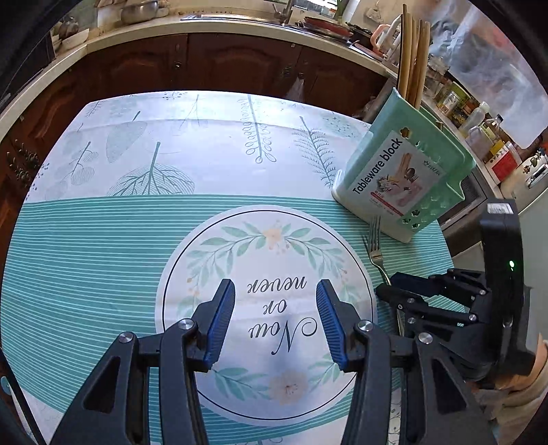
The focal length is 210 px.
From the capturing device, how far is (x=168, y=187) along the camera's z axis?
19.1 cm

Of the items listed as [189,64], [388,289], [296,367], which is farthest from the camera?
[189,64]

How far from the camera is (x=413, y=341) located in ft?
0.206

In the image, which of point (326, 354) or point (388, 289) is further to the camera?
point (388, 289)

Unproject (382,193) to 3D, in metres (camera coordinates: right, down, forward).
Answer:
(0.115, -0.040, 0.197)

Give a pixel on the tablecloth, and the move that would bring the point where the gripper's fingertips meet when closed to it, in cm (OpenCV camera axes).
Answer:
(103, 240), offset (-15.6, -2.7, 1.7)

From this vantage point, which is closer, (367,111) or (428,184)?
(428,184)

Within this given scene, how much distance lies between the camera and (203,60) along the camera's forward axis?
465 millimetres

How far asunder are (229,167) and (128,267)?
147mm

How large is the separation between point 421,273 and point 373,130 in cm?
19.2

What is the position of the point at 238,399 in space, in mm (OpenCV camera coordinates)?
(-26, 128, 122)

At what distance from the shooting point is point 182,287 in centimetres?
15.3

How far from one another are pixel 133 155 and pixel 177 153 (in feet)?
0.187

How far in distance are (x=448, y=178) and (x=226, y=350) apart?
24.8cm

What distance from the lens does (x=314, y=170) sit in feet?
0.838

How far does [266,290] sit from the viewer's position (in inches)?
6.72

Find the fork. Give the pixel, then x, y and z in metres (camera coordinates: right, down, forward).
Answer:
(375, 246), at (0.119, 0.017, 0.223)

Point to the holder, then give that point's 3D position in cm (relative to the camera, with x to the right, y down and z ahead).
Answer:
(401, 178), at (12.4, -5.2, 17.2)

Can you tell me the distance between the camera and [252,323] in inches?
6.08

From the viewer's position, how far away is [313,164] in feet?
0.854
